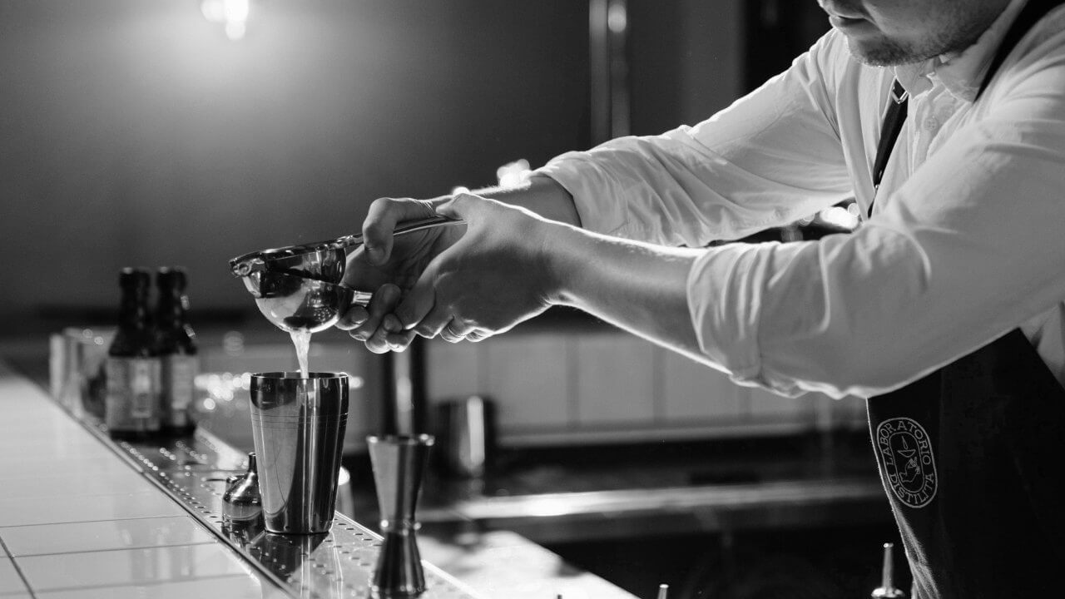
Prompt: what depth is the dark bottle with label at (x=133, y=364) at
Report lengths in feet. Format: JSON
Response: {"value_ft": 7.3}

Prompt: How far away does the metal jigger at (x=398, y=512) sit from the point where this was shot (feet)? Format: JSON
Response: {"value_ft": 4.4}

Prompt: If I'm looking through this camera, how far away is the surface at (x=1058, y=288) (feet)? Format: JSON
Response: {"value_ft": 4.5}

Prompt: From where this photo was taken, how far away is the surface at (x=1047, y=505) (feet)? Format: JSON
Response: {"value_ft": 5.2}

